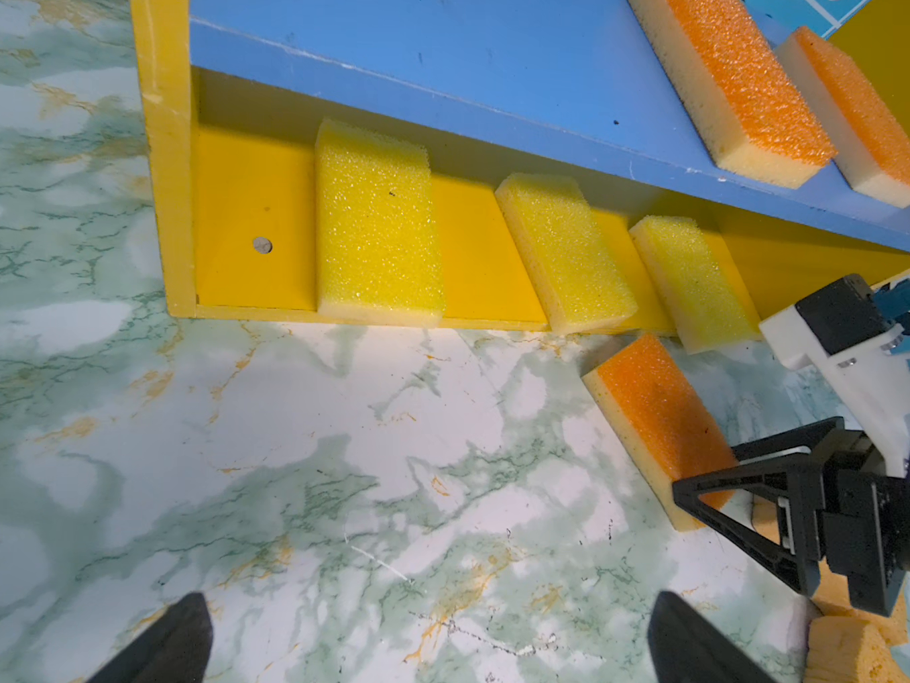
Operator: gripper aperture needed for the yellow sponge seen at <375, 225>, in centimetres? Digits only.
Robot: 7.0
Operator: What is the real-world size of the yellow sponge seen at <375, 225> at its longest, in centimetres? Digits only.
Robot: 11.6
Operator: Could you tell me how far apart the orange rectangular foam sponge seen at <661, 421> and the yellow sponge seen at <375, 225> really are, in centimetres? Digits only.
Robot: 22.9
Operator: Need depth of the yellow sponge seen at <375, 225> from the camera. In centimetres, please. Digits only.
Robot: 25.5
